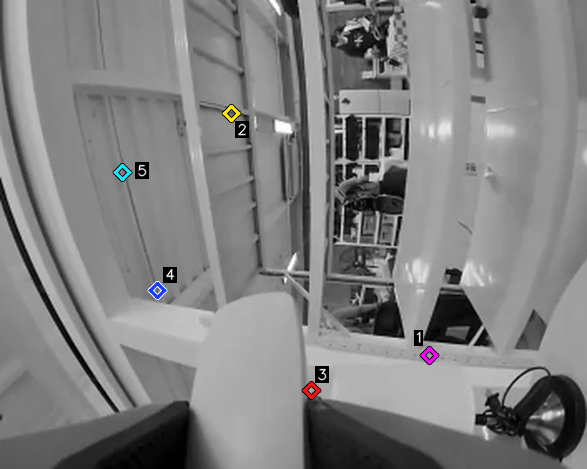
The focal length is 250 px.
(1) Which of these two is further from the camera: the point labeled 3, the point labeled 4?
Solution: the point labeled 4
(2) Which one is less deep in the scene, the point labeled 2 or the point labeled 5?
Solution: the point labeled 2
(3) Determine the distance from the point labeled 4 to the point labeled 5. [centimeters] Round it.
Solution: 106 centimetres
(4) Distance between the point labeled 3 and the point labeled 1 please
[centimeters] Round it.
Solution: 53 centimetres
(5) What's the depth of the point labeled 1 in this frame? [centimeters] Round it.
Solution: 94 centimetres
